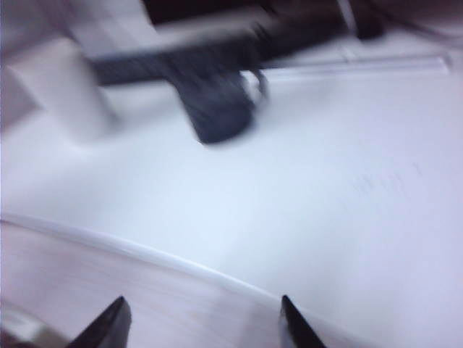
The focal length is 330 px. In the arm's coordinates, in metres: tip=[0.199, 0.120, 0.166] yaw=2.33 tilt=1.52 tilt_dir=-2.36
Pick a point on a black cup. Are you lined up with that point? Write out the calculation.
Black cup: at (217, 102)
Where the gripper would land if lowered straight down: below the picture
Gap right in the picture ≈ -0.030 m
Gap up in the picture ≈ 0.262 m
Picture right, in the arm's axes = (cos(yaw), sin(yaw)) = (cos(2.33), sin(2.33)) = (-0.688, 0.725)
Picture up, in the arm's axes = (-sin(yaw), cos(yaw)) = (-0.725, -0.688)
Move = gap right · picture right + gap up · picture up = -0.030 · (-0.688, 0.725) + 0.262 · (-0.725, -0.688) = (-0.169, -0.202) m
Target = tip + move = (0.199, 0.120) + (-0.169, -0.202) = (0.030, -0.082) m
Distance to move = √((-0.169)² + (-0.202)²) = 0.263 m
Lined up (within 0.02 m)? 0.263 ≥ 0.02, so no
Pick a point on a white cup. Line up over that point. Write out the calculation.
White cup: at (69, 90)
Where the gripper would land if lowered straight down: below the picture
Gap right in the picture ≈ -0.220 m
Gap up in the picture ≈ 0.337 m
Picture right, in the arm's axes = (cos(yaw), sin(yaw)) = (cos(2.33), sin(2.33)) = (-0.688, 0.725)
Picture up, in the arm's axes = (-sin(yaw), cos(yaw)) = (-0.725, -0.688)
Move = gap right · picture right + gap up · picture up = -0.220 · (-0.688, 0.725) + 0.337 · (-0.725, -0.688) = (-0.093, -0.391) m
Target = tip + move = (0.199, 0.120) + (-0.093, -0.391) = (0.106, -0.271) m
Distance to move = √((-0.093)² + (-0.391)²) = 0.402 m
Lined up before moving (within 0.02 m)? 0.402 ≥ 0.02, so no
